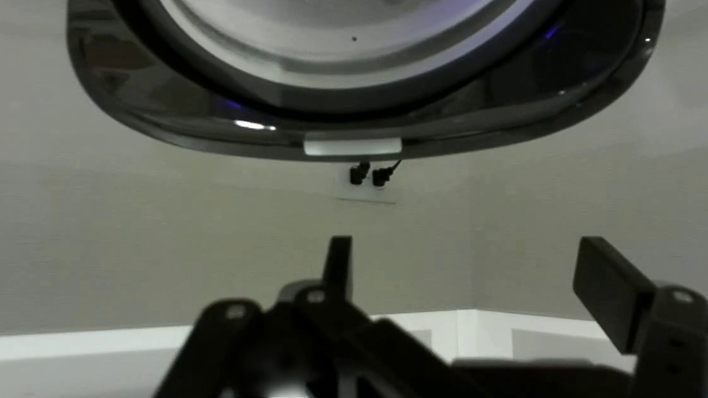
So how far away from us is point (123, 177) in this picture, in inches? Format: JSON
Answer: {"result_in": 21.5}
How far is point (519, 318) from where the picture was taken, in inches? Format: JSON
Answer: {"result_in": 13.2}
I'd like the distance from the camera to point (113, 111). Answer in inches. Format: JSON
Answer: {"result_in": 7.4}
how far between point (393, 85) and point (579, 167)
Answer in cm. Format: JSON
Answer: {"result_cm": 55.5}
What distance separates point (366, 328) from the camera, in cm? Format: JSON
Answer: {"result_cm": 9.7}
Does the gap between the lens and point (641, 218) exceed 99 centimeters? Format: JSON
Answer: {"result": false}
